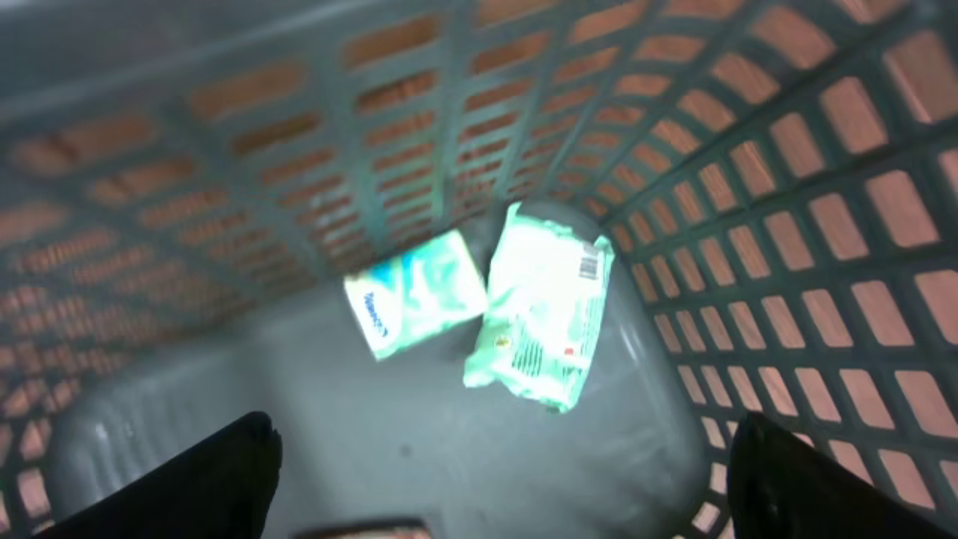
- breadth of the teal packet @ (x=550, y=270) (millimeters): 73
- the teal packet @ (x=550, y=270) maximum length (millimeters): 113
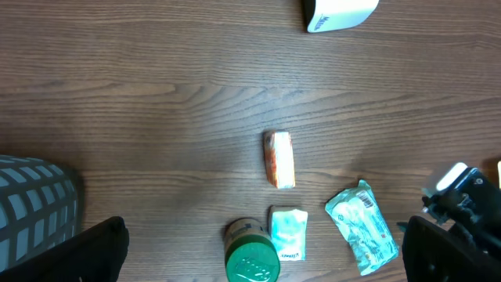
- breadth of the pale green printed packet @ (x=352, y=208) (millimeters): 63
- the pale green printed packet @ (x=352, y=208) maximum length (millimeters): 118
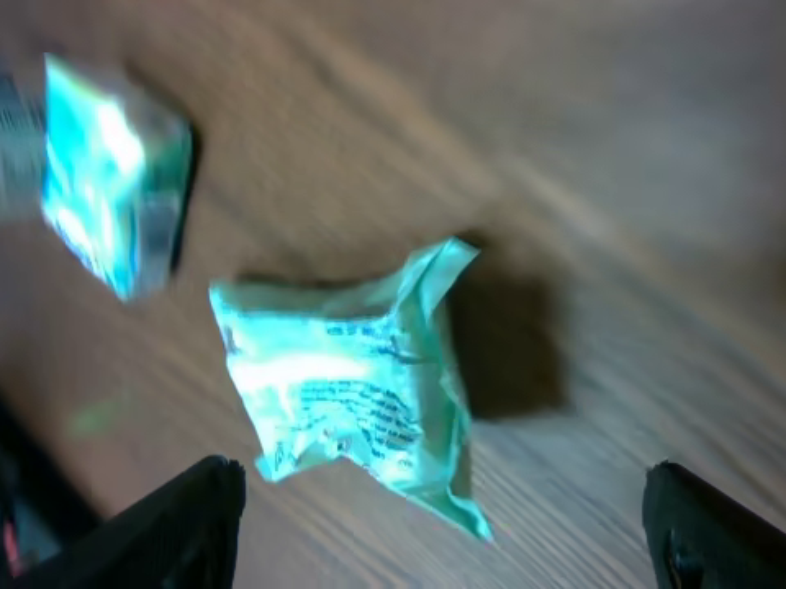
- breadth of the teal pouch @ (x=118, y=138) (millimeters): 54
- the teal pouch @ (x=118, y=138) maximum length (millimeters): 81
